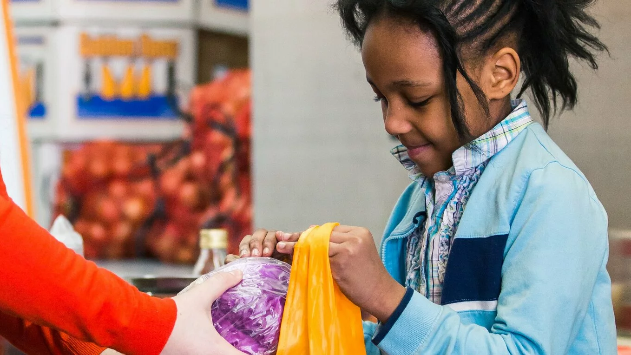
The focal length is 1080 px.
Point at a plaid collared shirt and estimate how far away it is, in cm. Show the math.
Location: (450, 200)
Edge pixels: (406, 285), (513, 101)
Span in the image = √((513 - 406)² + (285 - 101)²) = 213 px
Real span ≈ 25.6 cm
Depth = focal length × real span / span in the image = 1080 × 25.6 / 213 = 129.8 cm
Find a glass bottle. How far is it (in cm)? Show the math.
Location: (211, 251)
Edge pixels: (199, 275), (219, 229)
Span in the image = √((219 - 199)² + (275 - 229)²) = 50 px
Real span ≈ 8.1 cm
Depth = focal length × real span / span in the image = 1080 × 8.1 / 50 = 175.0 cm
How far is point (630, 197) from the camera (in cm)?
173.9
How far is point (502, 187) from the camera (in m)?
1.219
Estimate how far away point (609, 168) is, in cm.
177.4
